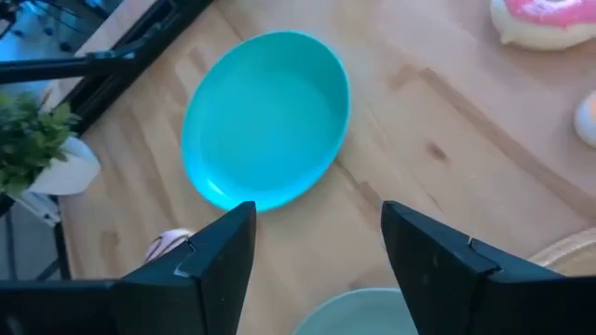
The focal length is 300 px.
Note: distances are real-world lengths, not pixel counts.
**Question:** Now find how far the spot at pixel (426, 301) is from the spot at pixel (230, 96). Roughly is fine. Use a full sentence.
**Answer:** In the real scene, the spot at pixel (230, 96) and the spot at pixel (426, 301) are separated by 32 centimeters, point to point.

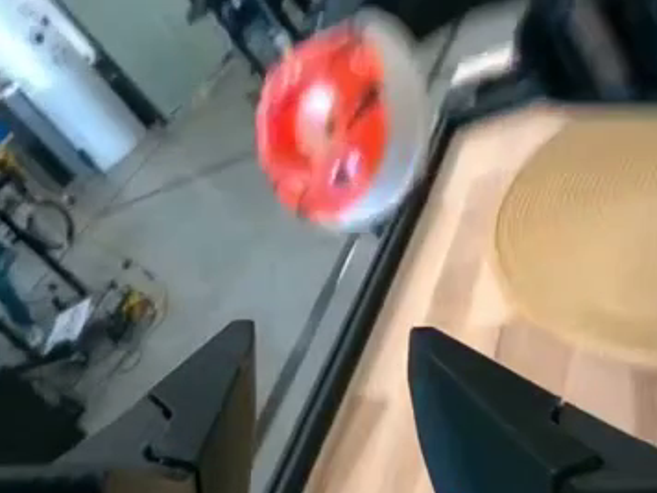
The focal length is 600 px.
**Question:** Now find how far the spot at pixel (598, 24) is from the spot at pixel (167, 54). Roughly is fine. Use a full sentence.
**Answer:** In the real scene, the spot at pixel (167, 54) and the spot at pixel (598, 24) are separated by 557 centimeters, point to point.

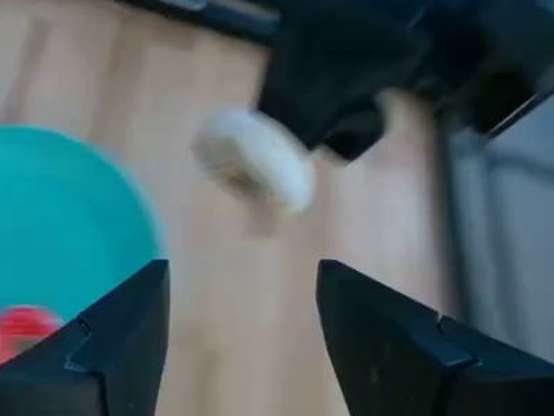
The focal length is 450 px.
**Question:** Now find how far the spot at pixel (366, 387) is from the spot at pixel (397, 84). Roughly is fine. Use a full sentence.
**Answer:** In the real scene, the spot at pixel (397, 84) and the spot at pixel (366, 387) are separated by 13 centimeters, point to point.

